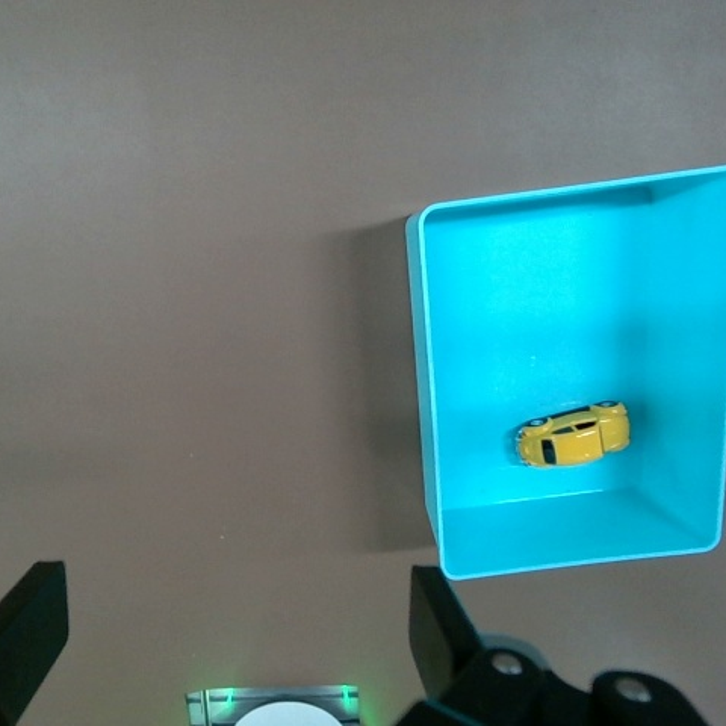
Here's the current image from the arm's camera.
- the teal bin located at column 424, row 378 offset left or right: Right: 5 inches.
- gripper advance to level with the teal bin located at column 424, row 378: 13 inches.
